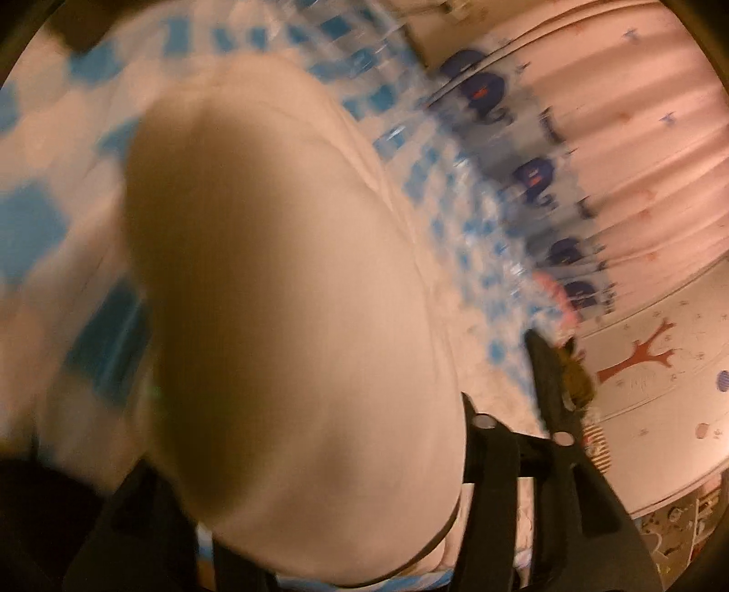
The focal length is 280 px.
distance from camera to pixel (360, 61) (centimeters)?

around 43.6 cm

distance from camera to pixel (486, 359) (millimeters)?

around 523 mm

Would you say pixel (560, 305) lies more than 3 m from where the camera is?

no

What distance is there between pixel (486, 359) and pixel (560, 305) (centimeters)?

around 110.8 cm

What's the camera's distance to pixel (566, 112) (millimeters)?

around 703 mm

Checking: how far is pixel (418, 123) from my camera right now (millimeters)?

around 621 mm

